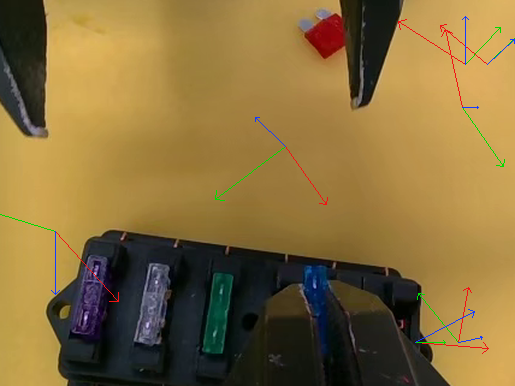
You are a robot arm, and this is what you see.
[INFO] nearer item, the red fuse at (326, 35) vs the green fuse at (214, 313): green fuse
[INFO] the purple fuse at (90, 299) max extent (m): 0.021
